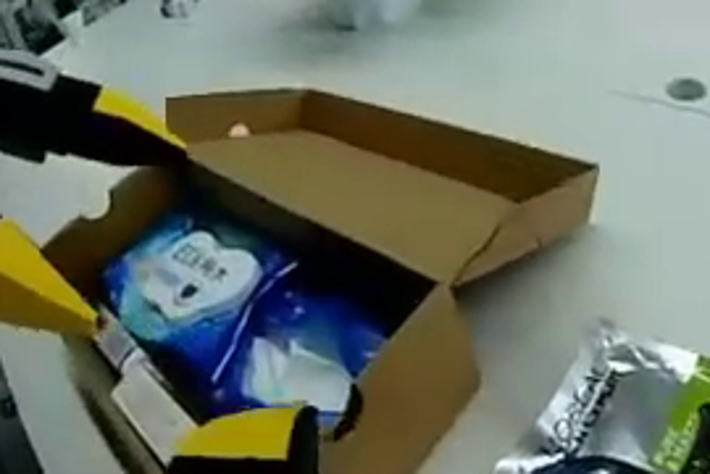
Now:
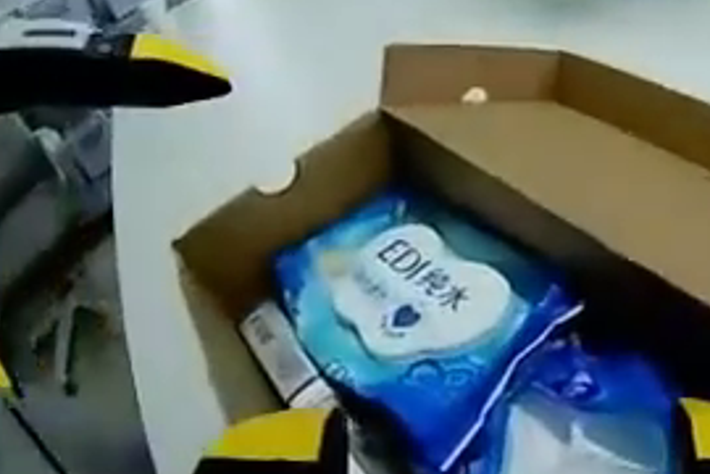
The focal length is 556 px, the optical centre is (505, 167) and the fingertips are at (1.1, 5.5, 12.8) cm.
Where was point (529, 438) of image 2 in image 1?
[267, 354]
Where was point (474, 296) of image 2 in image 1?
[233, 270]
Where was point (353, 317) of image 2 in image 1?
[157, 300]
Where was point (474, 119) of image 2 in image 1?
[234, 148]
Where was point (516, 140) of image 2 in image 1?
[262, 160]
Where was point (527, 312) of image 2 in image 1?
[261, 273]
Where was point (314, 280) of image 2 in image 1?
[130, 282]
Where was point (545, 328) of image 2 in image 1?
[270, 280]
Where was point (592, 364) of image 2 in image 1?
[307, 302]
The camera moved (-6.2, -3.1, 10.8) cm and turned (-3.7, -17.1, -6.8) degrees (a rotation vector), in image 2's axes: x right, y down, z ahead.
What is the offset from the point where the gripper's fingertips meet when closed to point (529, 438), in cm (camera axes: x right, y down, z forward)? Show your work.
In image 1: (267, 354)
Lens distortion: noticeable, but triangulation still works here
Corrected for the turn = (267, 354) rotated by (3.7, 17.1, 6.8) degrees = (432, 284)
Parallax in y = 284 - 438 = -154 px
Pixels from centre = 284 - 167 = 117 px
Depth = (focal length * move down - pixels from centre * move ahead) / parallax = (556 * (-3.1) - 117 * 10.8) / (-154) = (-1723.6 - 1263.6) / (-154) = -2987.2 / (-154) = 19.4 cm
Right of the camera: about 0.9 cm
Down from the camera: about 10.3 cm
Offset = (right, down, depth) - fingertips = (0.9, 10.3, 19.4) - (1.1, 5.5, 12.8) = (-0.2, 4.8, 6.6) cm
Between the fingers? no
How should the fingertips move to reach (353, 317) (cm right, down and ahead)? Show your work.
In image 1: (157, 300)
Lens distortion: too large to triangulate
Depth by eye: about 26.7 cm
Right of the camera: about -7.7 cm
Down from the camera: about 7.6 cm
Offset = (right, down, depth) - fingertips = (-7.7, 7.6, 26.7) - (1.1, 5.5, 12.8) = (-8.8, 2.1, 13.9) cm
Between the fingers? no
